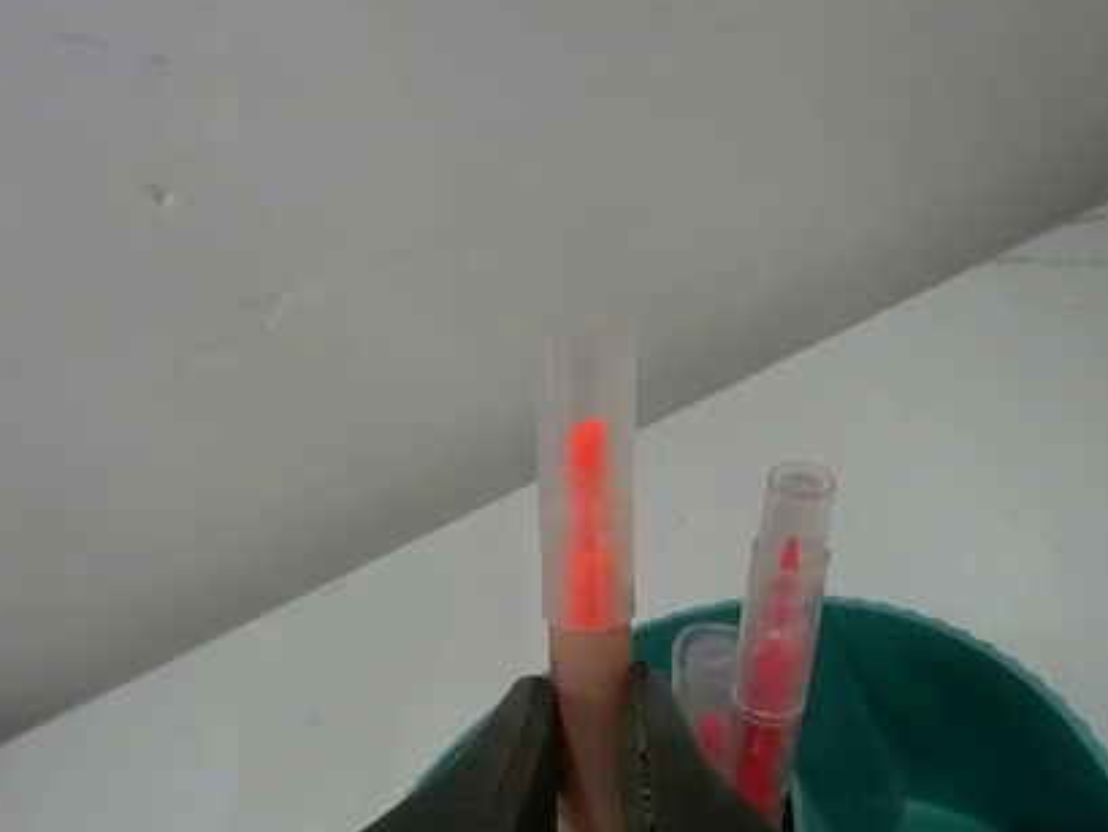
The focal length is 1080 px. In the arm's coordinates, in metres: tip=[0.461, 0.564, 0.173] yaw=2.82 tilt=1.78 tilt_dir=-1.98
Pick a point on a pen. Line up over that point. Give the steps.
Pen: pixel (591, 581)
Going straight down, the gripper lands at: (596, 698)
Gap right in the picture: about 0.008 m
Gap up in the picture: about -0.001 m
Picture right, in the arm's axes = (cos(yaw), sin(yaw)) = (cos(2.82), sin(2.82)) = (-0.949, 0.316)
Picture up, in the arm's axes = (-sin(yaw), cos(yaw)) = (-0.316, -0.949)
Move = gap right * picture right + gap up * picture up = 0.008 * (-0.949, 0.316) + (-0.001) * (-0.316, -0.949) = (-0.007, 0.003) m
New position = tip + move = (0.461, 0.564) + (-0.007, 0.003) = (0.454, 0.567) m
Distance to move = sqrt((-0.007)^2 + 0.003^2) = 0.008 m
Lined up before the move (within 0.02 m)? 0.008 < 0.02, so yes
